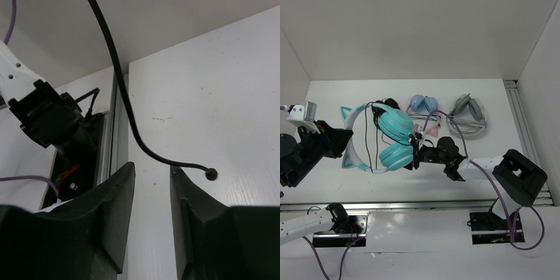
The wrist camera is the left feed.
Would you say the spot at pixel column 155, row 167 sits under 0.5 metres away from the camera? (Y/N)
Y
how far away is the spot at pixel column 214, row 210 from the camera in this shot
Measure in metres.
0.070 metres.
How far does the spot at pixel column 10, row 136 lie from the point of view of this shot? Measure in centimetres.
Its depth is about 63.0 centimetres.
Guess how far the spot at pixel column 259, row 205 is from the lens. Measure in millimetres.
It's roughly 265 millimetres from the lens.
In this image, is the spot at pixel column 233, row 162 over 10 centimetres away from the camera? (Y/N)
Y
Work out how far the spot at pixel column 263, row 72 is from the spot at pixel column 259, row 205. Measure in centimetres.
Straight line: 26.0 centimetres.
